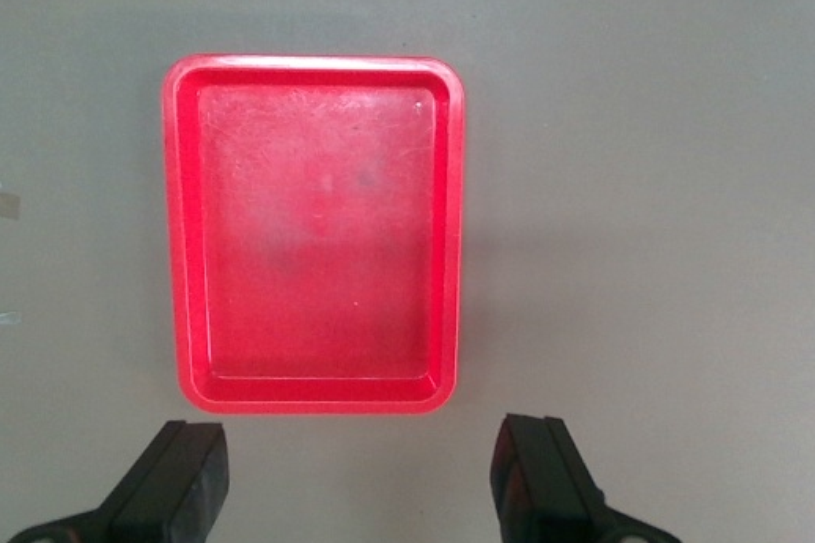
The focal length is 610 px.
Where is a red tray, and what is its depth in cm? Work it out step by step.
Pixel: (313, 169)
Endpoints: (308, 411), (314, 57)
Size in pixels = sqrt((314 - 308)^2 + (411 - 57)^2) = 354 px
Real size: about 32.8 cm
Distance from the camera = focal length * real size / size in pixels = 610 * 32.8 / 354 = 56.5 cm
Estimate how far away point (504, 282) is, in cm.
59.7
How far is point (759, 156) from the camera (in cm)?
57.9
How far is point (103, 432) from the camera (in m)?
0.615
